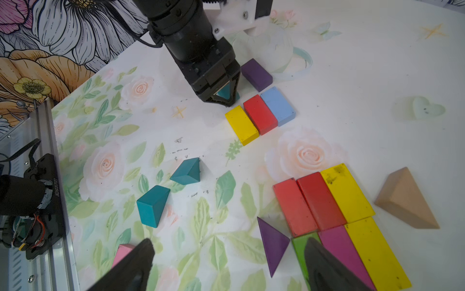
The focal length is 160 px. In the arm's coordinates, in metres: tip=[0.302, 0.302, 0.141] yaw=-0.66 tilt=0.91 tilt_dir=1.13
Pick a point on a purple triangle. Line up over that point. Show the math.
Purple triangle: pixel (273, 245)
Going straight down, the gripper lands at: (255, 237)
Offset right in the image ≈ 0.022 m
Offset up in the image ≈ -0.006 m
Image right, in the arm's axes = (cos(yaw), sin(yaw)) = (cos(-0.66), sin(-0.66)) = (0.790, -0.613)
Image up, in the arm's axes = (-sin(yaw), cos(yaw)) = (0.613, 0.790)
Move = offset right × image right + offset up × image up = 0.022 × (0.790, -0.613) + (-0.006) × (0.613, 0.790) = (0.014, -0.018) m
Target = tip + move = (0.302, 0.302) + (0.014, -0.018) = (0.316, 0.284) m
Length of the move = √(0.014² + (-0.018)²) = 0.023 m
Lined up already (within 0.02 m)? 0.023 ≥ 0.02, so no
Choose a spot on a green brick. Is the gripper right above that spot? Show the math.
Green brick: pixel (299, 244)
Going straight down, the gripper lands at: (255, 237)
Offset right in the image ≈ 0.051 m
Offset up in the image ≈ -0.005 m
Image right, in the arm's axes = (cos(yaw), sin(yaw)) = (cos(-0.66), sin(-0.66)) = (0.790, -0.613)
Image up, in the arm's axes = (-sin(yaw), cos(yaw)) = (0.613, 0.790)
Move = offset right × image right + offset up × image up = 0.051 × (0.790, -0.613) + (-0.005) × (0.613, 0.790) = (0.037, -0.035) m
Target = tip + move = (0.302, 0.302) + (0.037, -0.035) = (0.339, 0.267) m
Length of the move = √(0.037² + (-0.035)²) = 0.051 m
Lined up (within 0.02 m)? 0.051 ≥ 0.02, so no
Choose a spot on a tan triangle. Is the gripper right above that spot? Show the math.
Tan triangle: pixel (407, 201)
Going straight down, the gripper lands at: (255, 237)
Offset right in the image ≈ 0.156 m
Offset up in the image ≈ 0.034 m
Image right, in the arm's axes = (cos(yaw), sin(yaw)) = (cos(-0.66), sin(-0.66)) = (0.790, -0.613)
Image up, in the arm's axes = (-sin(yaw), cos(yaw)) = (0.613, 0.790)
Move = offset right × image right + offset up × image up = 0.156 × (0.790, -0.613) + 0.034 × (0.613, 0.790) = (0.144, -0.069) m
Target = tip + move = (0.302, 0.302) + (0.144, -0.069) = (0.446, 0.233) m
Length of the move = √(0.144² + (-0.069)²) = 0.160 m
Lined up (within 0.02 m)? 0.160 ≥ 0.02, so no
